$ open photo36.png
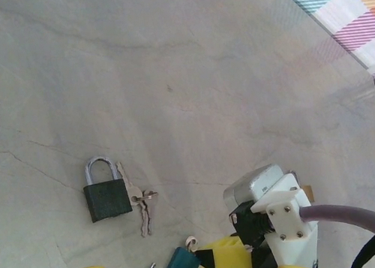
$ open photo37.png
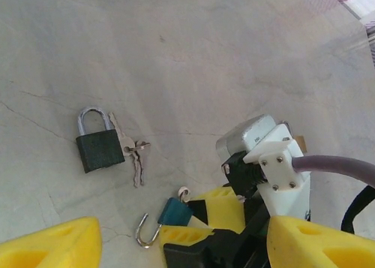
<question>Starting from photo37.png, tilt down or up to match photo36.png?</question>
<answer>up</answer>
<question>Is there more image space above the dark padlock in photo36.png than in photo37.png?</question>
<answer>yes</answer>
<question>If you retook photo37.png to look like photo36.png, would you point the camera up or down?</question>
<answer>up</answer>
